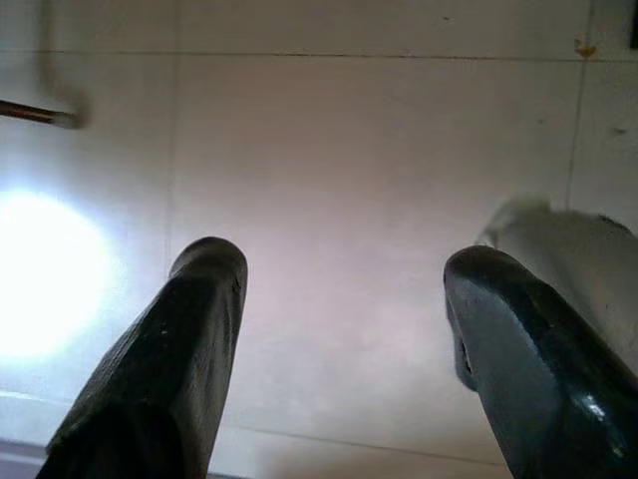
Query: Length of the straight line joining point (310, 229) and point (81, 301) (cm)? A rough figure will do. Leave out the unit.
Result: 42
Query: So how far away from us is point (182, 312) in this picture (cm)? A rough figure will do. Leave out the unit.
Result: 7
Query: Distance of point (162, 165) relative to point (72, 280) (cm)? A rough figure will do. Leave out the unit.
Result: 26
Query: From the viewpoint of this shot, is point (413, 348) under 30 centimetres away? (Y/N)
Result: N
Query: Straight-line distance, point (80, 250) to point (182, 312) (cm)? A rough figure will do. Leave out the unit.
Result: 74
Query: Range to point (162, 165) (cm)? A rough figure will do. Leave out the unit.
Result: 67
